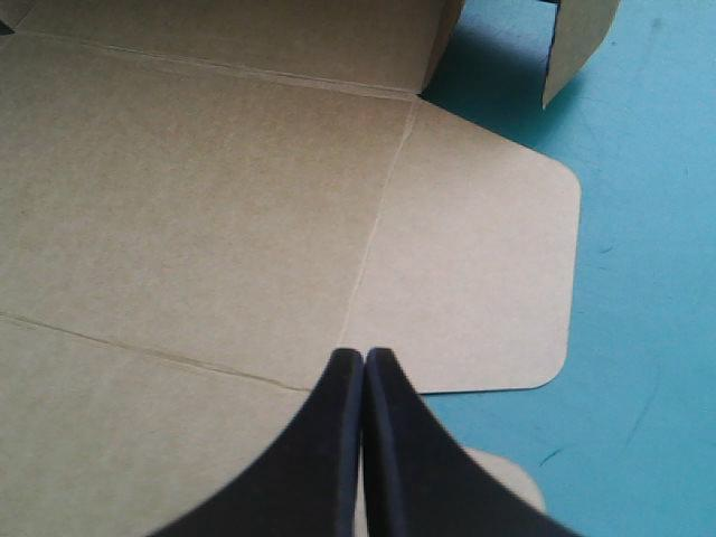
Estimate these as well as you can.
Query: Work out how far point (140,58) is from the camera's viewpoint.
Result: 0.349 m.
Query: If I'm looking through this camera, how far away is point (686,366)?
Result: 0.242 m.
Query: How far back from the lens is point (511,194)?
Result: 0.289 m.
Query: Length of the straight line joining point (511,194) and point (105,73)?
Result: 0.254 m.
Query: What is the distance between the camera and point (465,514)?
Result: 0.063 m.
